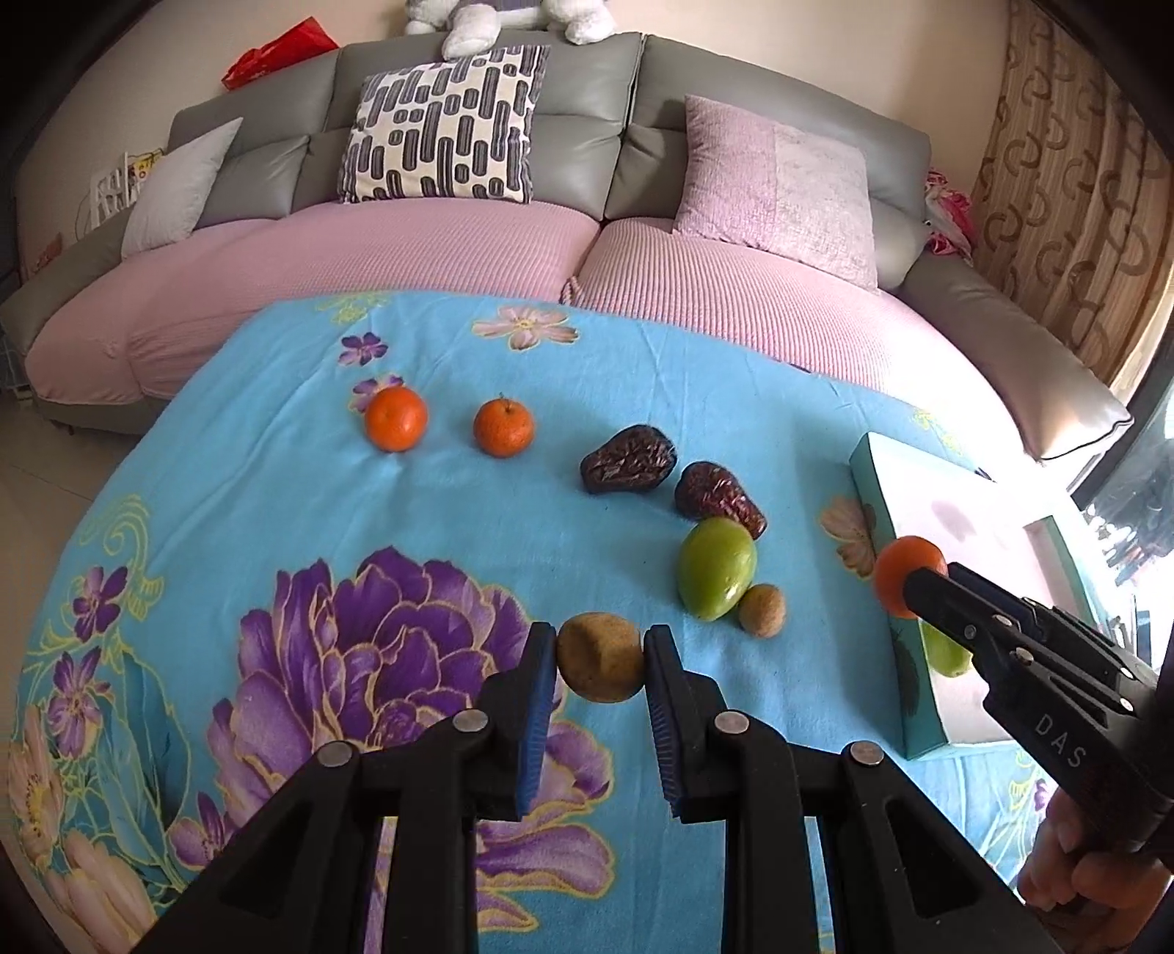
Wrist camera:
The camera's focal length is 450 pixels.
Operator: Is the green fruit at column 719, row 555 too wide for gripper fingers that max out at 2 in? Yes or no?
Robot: No
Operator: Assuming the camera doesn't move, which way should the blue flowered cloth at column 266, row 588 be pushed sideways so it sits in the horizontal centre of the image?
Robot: Right
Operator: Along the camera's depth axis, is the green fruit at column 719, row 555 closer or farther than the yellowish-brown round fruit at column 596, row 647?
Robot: Farther
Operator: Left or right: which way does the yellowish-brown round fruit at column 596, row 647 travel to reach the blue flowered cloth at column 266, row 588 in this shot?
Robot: Left
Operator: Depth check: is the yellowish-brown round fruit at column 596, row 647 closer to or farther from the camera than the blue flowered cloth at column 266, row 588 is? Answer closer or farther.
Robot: Closer
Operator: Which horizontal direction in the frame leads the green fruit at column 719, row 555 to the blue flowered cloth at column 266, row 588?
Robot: Left
